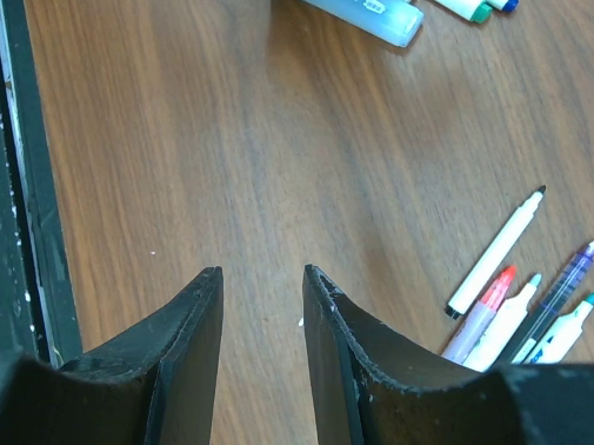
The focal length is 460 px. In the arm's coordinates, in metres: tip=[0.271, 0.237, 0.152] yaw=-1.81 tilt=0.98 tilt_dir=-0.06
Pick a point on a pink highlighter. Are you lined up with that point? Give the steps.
Pink highlighter: at (482, 313)
Where the gripper would land if it went straight down: (322, 267)
Error right in the picture ≈ 0.088 m
Error up in the picture ≈ -0.025 m
Picture right, in the arm's axes = (cos(yaw), sin(yaw)) = (cos(-1.81), sin(-1.81)) = (-0.237, -0.972)
Picture up, in the arm's axes = (-sin(yaw), cos(yaw)) = (0.972, -0.237)
Move = error right × picture right + error up × picture up = 0.088 × (-0.237, -0.972) + (-0.025) × (0.972, -0.237) = (-0.045, -0.080) m
Target = tip + move = (0.271, 0.237) + (-0.045, -0.080) = (0.226, 0.157) m
Distance to move = √((-0.045)² + (-0.080)²) = 0.092 m
Lined up (within 0.02 m)? 0.092 ≥ 0.02, so no
